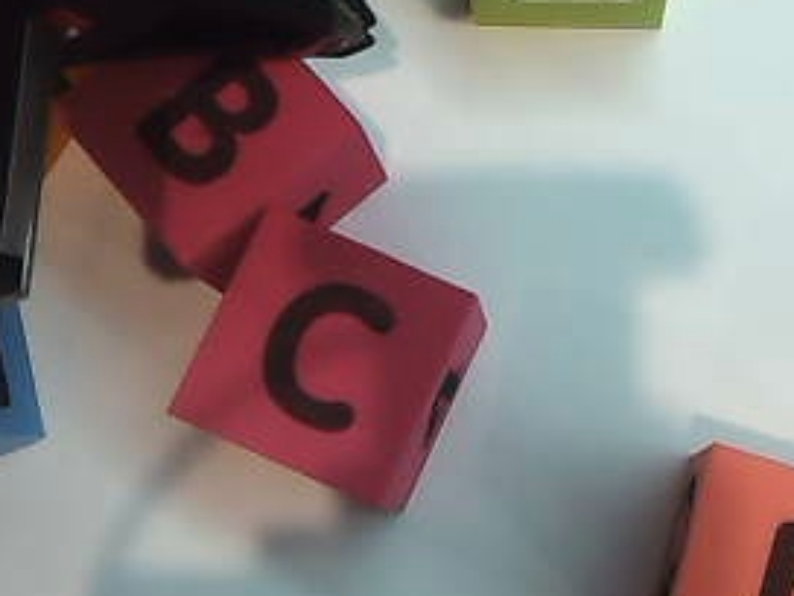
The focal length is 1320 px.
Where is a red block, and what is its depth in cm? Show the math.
Position in the image: (334, 357)
Opposite edges: (221, 307), (444, 409)
Span in pixels = √((444 − 221)² + (409 − 307)²) = 245 px
True span ≈ 5.3 cm
Depth = focal length × true span / span in pixels = 1320 × 5.3 / 245 = 28.6 cm
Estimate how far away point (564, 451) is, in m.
0.327
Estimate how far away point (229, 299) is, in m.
0.288
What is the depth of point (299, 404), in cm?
28.2
